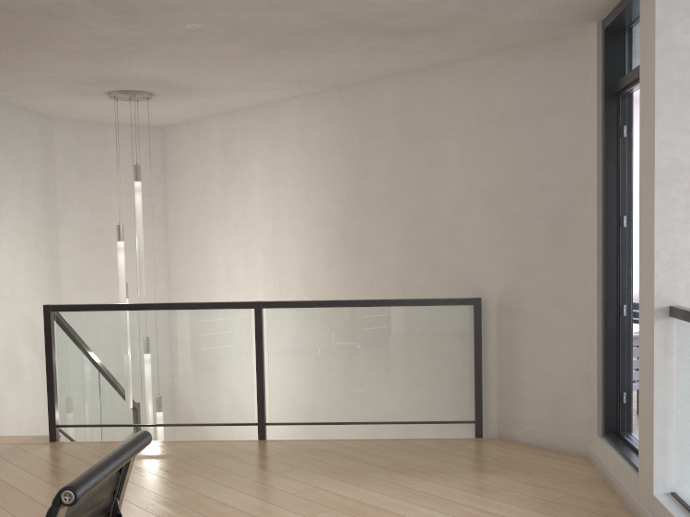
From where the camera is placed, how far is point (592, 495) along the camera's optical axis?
4.42 meters

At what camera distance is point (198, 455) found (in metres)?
5.49

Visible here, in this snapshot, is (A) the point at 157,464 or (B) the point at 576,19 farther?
(A) the point at 157,464

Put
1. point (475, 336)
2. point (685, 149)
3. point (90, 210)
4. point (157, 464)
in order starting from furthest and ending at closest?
1. point (90, 210)
2. point (475, 336)
3. point (157, 464)
4. point (685, 149)

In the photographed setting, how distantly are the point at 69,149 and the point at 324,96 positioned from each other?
3.04m

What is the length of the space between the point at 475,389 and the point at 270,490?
70.0 inches

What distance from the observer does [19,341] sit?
24.8 feet

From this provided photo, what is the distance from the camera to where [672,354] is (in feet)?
12.4

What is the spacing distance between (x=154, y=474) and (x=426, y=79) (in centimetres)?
341

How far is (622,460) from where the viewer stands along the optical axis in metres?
4.39

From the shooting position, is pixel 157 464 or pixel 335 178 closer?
pixel 157 464

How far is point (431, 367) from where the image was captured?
5.78 metres

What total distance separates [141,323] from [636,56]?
3.74 metres

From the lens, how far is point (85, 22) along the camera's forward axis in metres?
4.78

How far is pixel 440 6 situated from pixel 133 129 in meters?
5.28

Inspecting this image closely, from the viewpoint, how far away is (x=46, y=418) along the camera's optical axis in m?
8.05

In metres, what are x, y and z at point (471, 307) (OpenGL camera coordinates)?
(0.92, -0.36, -5.90)

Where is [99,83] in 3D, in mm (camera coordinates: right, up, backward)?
(-1938, 1383, -6604)

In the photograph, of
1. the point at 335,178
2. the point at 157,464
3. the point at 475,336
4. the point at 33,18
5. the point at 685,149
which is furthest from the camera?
the point at 335,178

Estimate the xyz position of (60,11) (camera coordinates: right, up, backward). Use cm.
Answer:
(-154, 134, -455)

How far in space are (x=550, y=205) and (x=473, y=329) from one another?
43.5 inches

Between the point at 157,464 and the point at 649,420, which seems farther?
the point at 157,464

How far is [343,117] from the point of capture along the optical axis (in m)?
6.91
